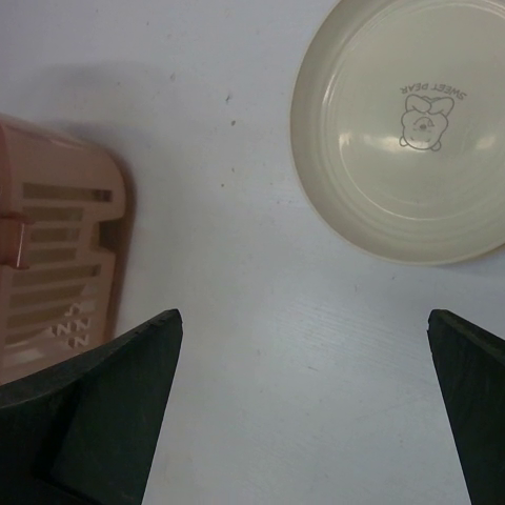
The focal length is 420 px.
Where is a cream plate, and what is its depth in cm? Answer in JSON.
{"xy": [446, 116], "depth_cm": 26.2}
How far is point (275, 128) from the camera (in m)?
0.390
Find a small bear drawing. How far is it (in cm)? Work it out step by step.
Pixel: (425, 118)
Edges: (419, 150), (431, 98)
Size in the image = √((431 − 419)² + (150 − 98)²) = 53 px
True size ≈ 3.4 cm
Distance from the camera = focal length × true size / size in the image = 420 × 3.4 / 53 = 26.9 cm
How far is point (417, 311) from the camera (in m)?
0.328
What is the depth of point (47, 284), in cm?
42.6
